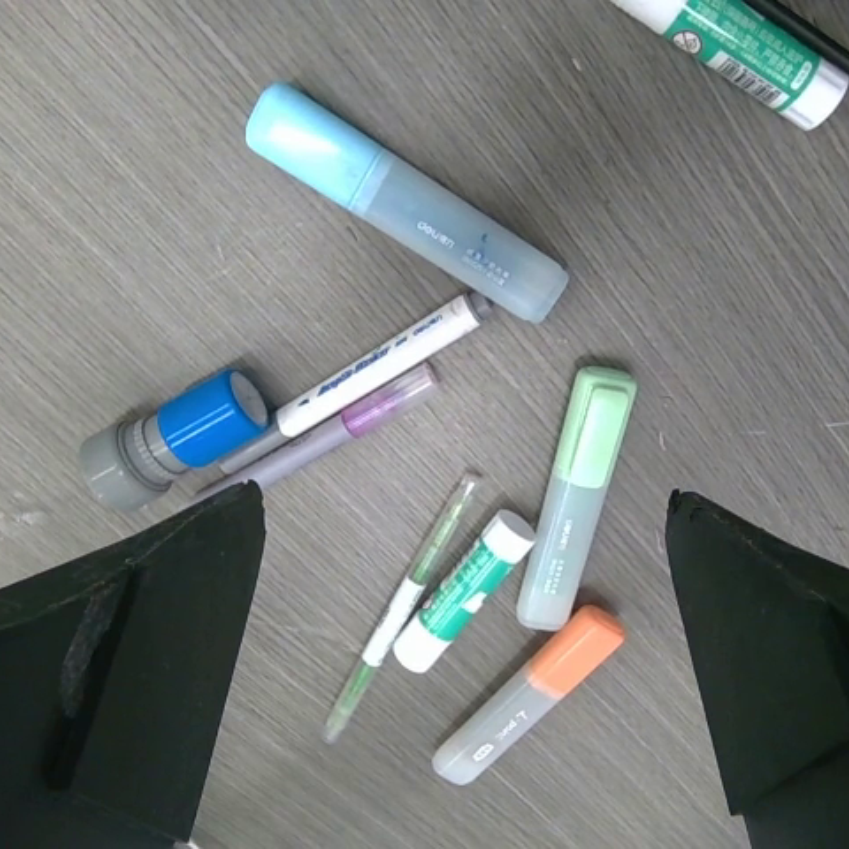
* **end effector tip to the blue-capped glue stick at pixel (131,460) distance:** 15.6 cm.
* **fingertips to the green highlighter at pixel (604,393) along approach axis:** 9.2 cm.
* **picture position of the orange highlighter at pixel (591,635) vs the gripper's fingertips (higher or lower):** Lower.
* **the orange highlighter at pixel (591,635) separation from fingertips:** 17.3 cm.
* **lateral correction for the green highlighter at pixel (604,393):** Right.
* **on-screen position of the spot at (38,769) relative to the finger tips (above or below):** Below.
